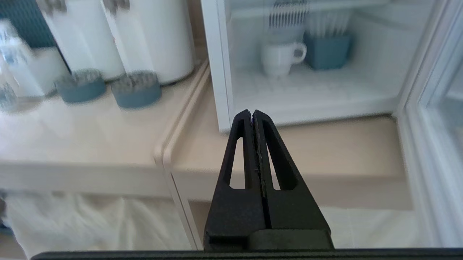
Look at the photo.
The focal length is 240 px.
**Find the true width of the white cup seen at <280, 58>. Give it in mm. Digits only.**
91

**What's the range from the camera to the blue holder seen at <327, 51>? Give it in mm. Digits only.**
520

